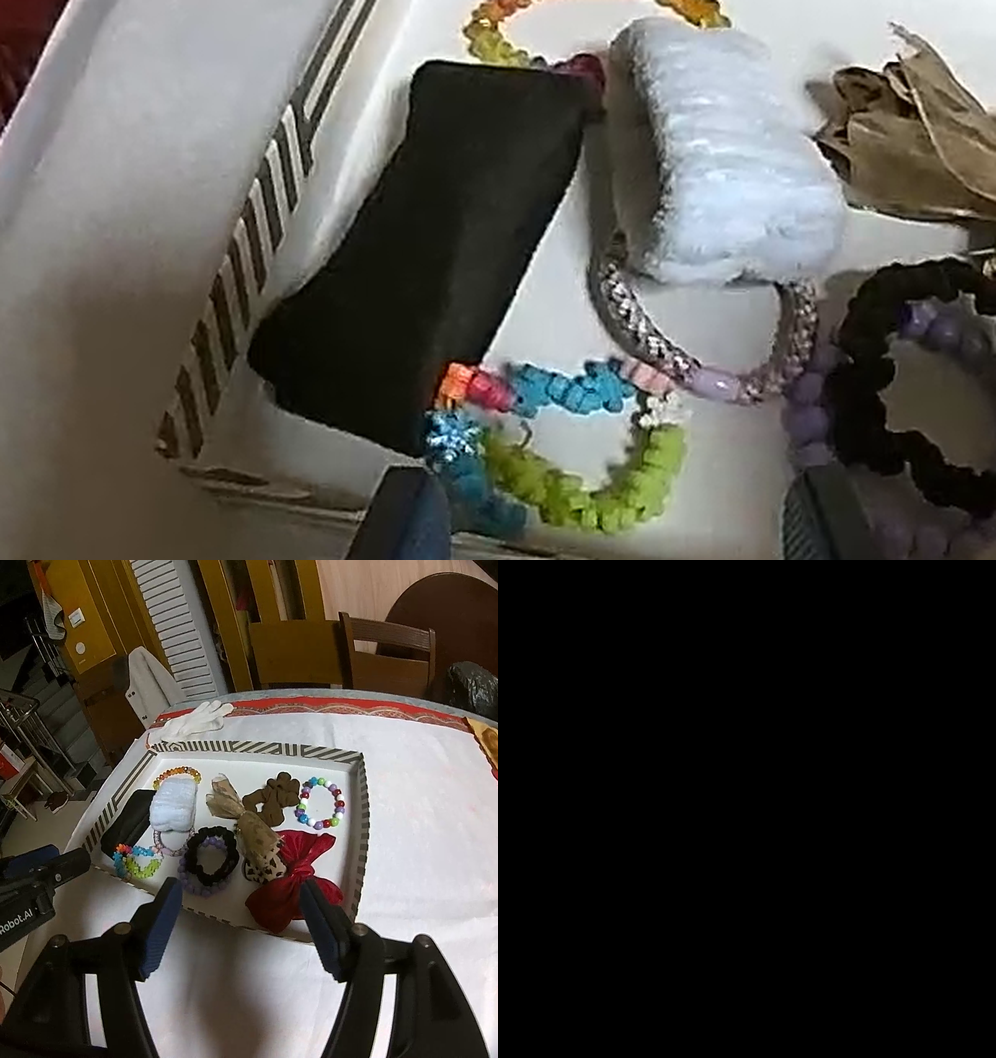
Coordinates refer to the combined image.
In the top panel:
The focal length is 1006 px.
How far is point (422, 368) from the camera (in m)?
0.226
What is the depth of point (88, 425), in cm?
24.4
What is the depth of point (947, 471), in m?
0.228
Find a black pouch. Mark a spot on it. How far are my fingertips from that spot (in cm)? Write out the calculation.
Where the fingertips would meet: at (621, 498), depth ~ 13.1 cm
Black pouch: at (425, 268), depth ~ 23.6 cm
Ahead = object depth - fingertip depth = 23.6 - 13.1 = 10.5 cm
Right of the fingertips ~ -4.7 cm
Down from the fingertips ~ -2.7 cm
Distance = sqrt(ahead**2 + right**2 + down**2) = sqrt(10.5**2 + (-4.7)**2 + (-2.7)**2) = 11.8 cm
